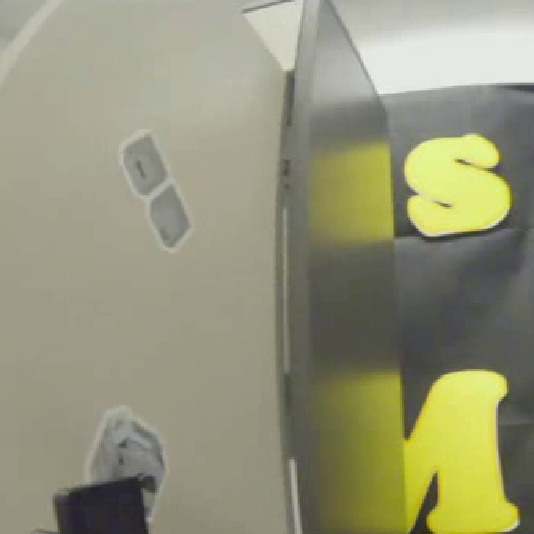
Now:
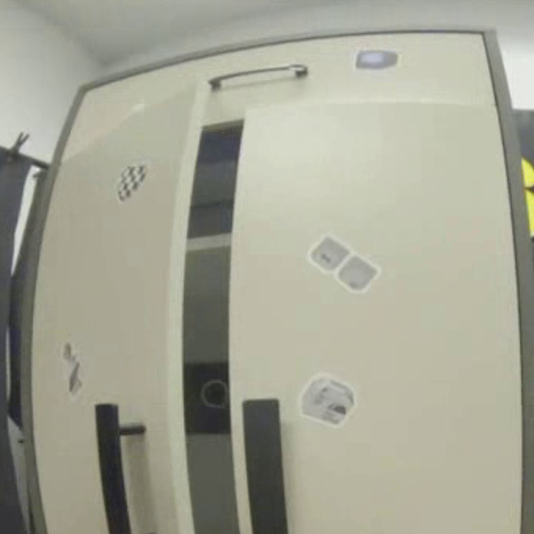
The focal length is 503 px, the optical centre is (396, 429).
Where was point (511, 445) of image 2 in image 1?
[276, 500]
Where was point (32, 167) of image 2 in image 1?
hidden
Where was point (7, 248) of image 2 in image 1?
out of view
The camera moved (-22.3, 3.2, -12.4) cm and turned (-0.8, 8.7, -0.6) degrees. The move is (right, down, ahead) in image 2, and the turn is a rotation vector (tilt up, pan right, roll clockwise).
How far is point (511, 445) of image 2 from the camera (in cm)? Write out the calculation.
In image 1: (276, 500)
Lens distortion: too large to triangulate
Depth ≈ 42.5 cm
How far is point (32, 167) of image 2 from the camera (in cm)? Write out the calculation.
In image 1: hidden, so can't triangulate
Depth ≈ 86.2 cm
